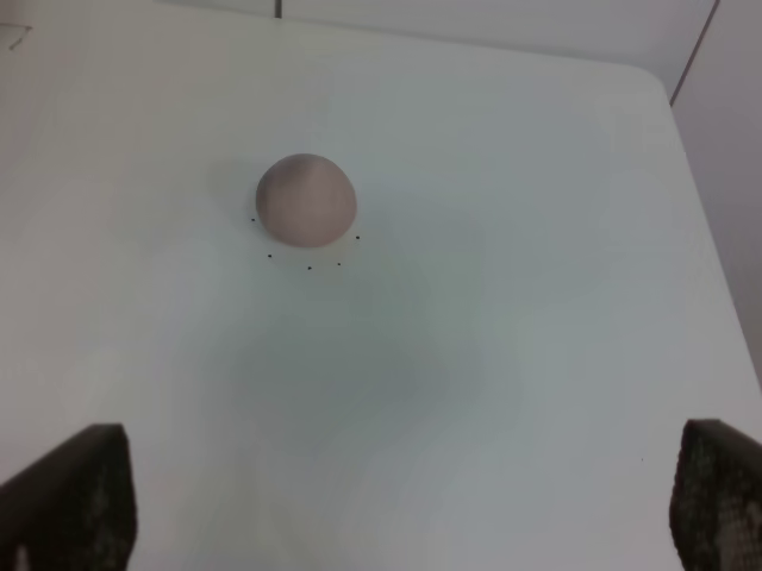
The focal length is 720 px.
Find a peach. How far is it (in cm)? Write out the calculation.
Location: (306, 200)
Endpoints: (255, 201), (356, 201)
Size in the image = 356 - 255 = 101 px
Physical size ≈ 6.3 cm
Distance = focal length * physical size / size in the image = 720 * 6.3 / 101 = 44.9 cm
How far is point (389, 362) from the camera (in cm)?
39.8
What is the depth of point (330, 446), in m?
0.360
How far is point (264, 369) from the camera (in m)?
0.386
